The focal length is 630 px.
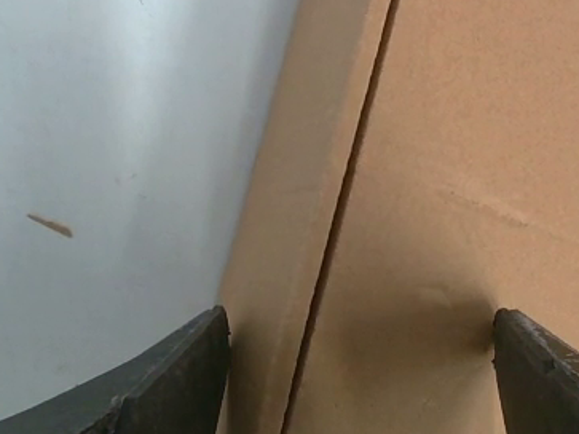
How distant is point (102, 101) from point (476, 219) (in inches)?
4.10

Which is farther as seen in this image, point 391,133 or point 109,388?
point 391,133

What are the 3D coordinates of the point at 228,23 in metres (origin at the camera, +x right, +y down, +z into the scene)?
(-0.017, -0.057, 0.189)

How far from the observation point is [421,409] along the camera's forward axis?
0.135m

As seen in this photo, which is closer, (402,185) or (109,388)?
(109,388)

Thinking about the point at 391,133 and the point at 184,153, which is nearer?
the point at 391,133

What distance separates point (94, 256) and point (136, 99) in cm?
4.4

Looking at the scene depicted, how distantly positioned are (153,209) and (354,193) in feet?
0.236

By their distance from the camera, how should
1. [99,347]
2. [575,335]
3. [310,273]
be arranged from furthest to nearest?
1. [99,347]
2. [575,335]
3. [310,273]

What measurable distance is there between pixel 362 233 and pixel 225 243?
0.066 m

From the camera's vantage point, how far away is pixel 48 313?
0.170 m

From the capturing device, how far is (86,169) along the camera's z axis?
0.572 ft

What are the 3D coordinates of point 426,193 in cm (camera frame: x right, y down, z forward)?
(3.0, -0.5, 13.6)

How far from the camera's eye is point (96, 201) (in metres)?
0.175

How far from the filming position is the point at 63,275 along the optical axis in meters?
0.172

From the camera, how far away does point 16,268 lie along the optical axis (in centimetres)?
16.8

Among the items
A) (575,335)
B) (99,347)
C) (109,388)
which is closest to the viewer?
(109,388)

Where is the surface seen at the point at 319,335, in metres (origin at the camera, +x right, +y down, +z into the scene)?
(0.006, 0.024, 0.126)

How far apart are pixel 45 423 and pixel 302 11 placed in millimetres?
135

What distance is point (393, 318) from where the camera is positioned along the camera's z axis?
0.434 feet

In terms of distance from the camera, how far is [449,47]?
0.139m

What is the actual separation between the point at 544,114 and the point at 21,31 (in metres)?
0.134

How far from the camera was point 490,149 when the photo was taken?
0.468 ft
